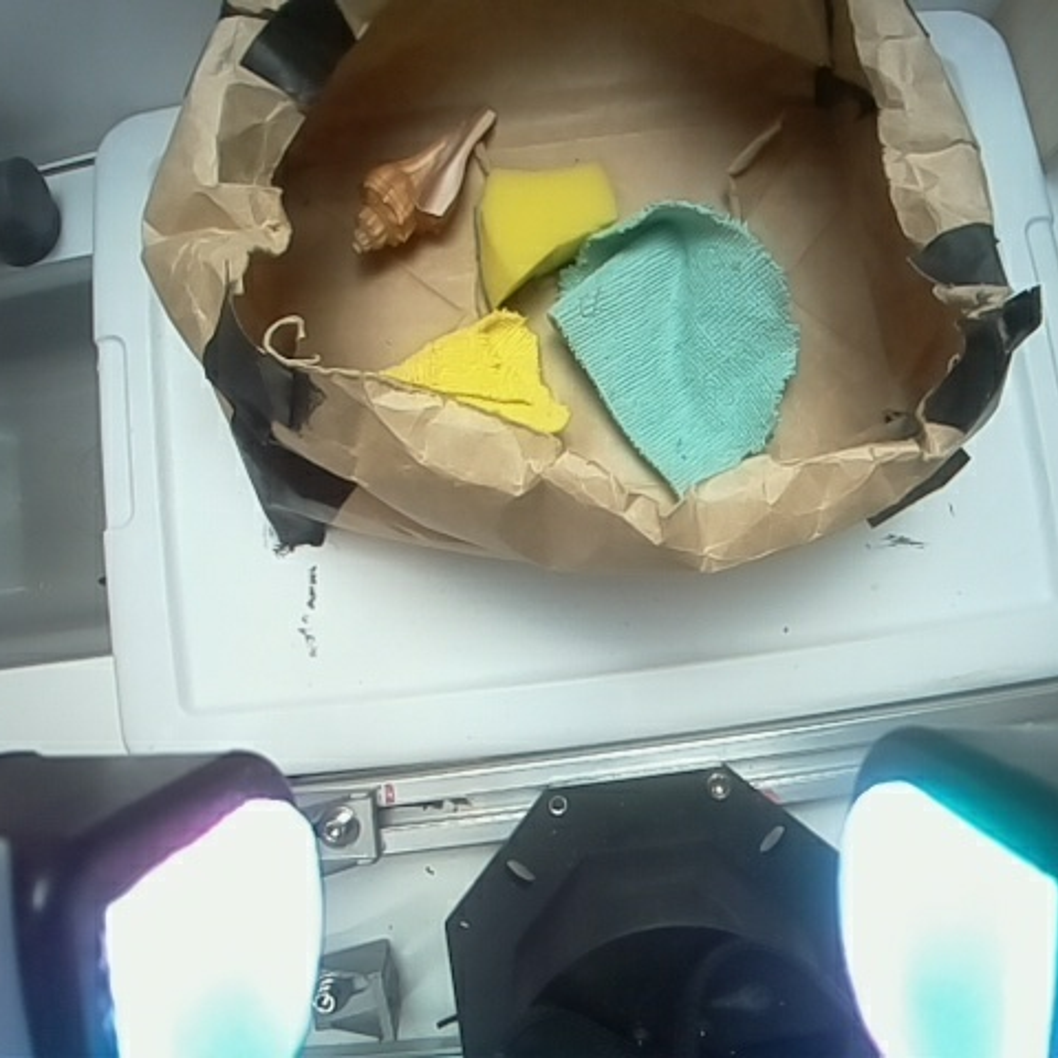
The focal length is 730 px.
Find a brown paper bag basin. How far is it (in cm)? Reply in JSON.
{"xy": [190, 190], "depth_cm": 20.9}
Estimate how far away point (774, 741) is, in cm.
28.3
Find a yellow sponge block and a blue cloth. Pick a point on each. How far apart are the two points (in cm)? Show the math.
Yellow sponge block: at (538, 214), depth ≈ 28.8 cm
Blue cloth: at (679, 336), depth ≈ 28.6 cm
Gap across the image ≈ 7.5 cm
Depth gap = 28.8 - 28.6 = 0.2 cm
Straight-line distance = √(gap across the image² + depth gap²) = √(7.5² + 0.2²) = 7.5 cm
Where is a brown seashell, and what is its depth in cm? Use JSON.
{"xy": [413, 195], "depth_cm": 28.6}
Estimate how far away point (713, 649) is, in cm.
28.6
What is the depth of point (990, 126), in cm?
29.0
